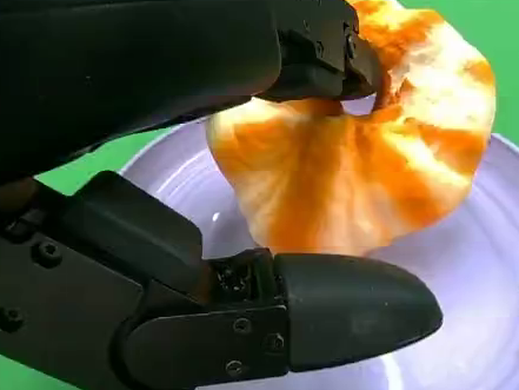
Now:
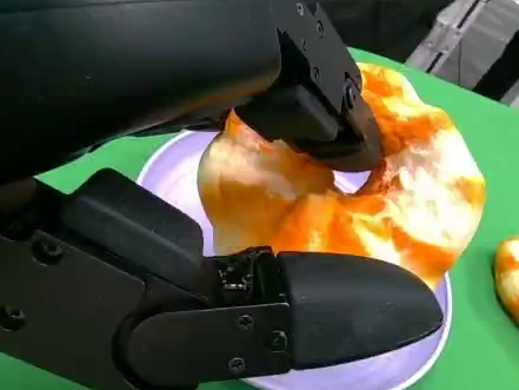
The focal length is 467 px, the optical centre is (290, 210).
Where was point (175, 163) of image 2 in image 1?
[151, 178]
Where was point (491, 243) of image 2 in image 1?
out of view
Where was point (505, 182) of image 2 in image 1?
out of view
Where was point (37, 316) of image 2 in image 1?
on the gripper
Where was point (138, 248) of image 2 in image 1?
on the gripper
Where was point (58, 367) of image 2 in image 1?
on the gripper
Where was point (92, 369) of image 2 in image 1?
on the gripper
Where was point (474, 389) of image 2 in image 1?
out of view
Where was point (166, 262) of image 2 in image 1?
on the gripper
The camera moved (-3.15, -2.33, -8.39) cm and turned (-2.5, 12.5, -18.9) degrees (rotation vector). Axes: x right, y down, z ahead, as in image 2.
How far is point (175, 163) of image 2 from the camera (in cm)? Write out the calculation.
In image 1: (151, 178)
Lens distortion: small
Corrected for the turn = (151, 178) rotated by (2.5, -12.5, 18.9) degrees = (55, 88)
Shift in x = 55 - 175 = -120 px
Pixels from centre = 55 - 290 = -235 px
Depth = (focal length * move right - pixels from centre * move ahead) / shift = (467 * (-3.15) - (-235) * (-8.39)) / (-120) = (-1471.05 - 1971.65) / (-120) = -3442.7 / (-120) = 28.7 cm
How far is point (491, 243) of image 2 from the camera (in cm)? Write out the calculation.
In image 1: out of view, so can't triangulate
Estimated depth ≈ 38.8 cm
